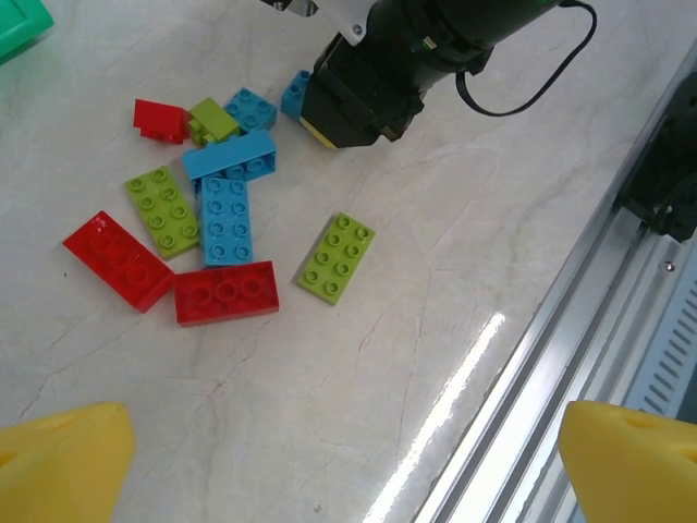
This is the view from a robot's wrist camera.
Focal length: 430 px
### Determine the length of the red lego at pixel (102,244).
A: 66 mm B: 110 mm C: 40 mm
A

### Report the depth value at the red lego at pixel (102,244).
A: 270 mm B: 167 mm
A

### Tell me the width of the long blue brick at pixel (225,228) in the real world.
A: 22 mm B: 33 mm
B

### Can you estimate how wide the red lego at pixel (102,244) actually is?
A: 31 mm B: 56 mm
A

